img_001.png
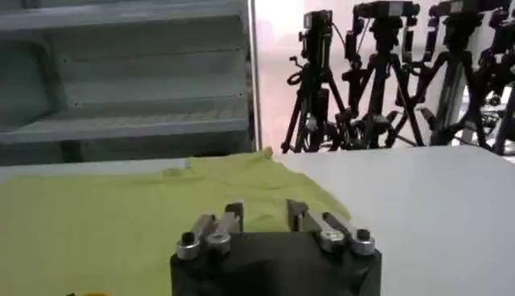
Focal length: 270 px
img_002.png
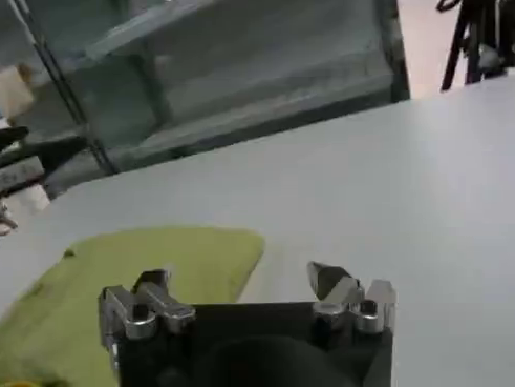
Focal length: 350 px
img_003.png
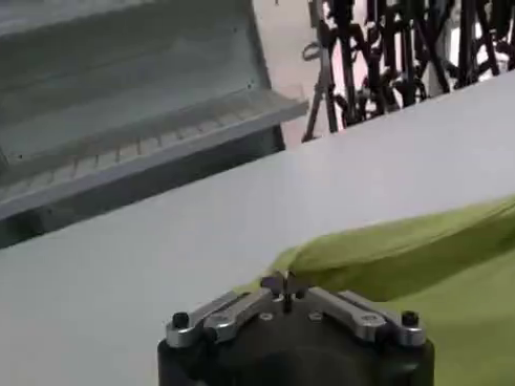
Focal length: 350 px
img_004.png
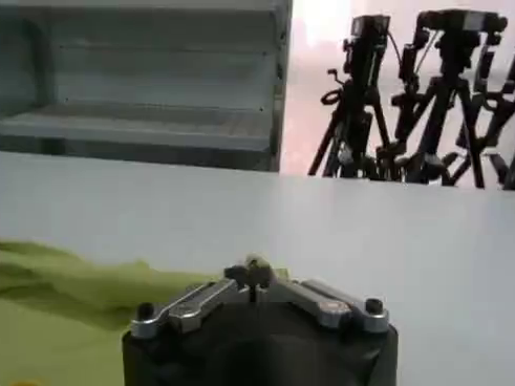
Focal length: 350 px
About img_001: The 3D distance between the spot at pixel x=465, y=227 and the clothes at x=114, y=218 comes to 40.4 centimeters.
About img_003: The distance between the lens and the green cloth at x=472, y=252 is 24.8 centimeters.
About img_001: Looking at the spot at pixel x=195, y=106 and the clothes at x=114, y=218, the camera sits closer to the clothes at x=114, y=218.
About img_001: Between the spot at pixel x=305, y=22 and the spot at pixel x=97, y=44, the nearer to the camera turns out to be the spot at pixel x=305, y=22.
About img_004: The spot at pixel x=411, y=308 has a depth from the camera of 28.7 centimeters.
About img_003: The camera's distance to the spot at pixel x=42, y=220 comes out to 115.8 centimeters.
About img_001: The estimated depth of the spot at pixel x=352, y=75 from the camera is 95.5 centimeters.
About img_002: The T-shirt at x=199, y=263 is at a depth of 33.5 centimeters.
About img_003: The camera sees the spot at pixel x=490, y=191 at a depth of 31.8 centimeters.
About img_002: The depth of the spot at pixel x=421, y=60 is 123.9 centimeters.
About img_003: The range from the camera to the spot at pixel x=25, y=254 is 41.8 centimeters.
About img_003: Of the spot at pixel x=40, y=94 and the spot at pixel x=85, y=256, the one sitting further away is the spot at pixel x=40, y=94.
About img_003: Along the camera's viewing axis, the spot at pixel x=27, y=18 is 70.7 centimeters out.
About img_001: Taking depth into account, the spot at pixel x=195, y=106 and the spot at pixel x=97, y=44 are 53.6 centimeters apart.
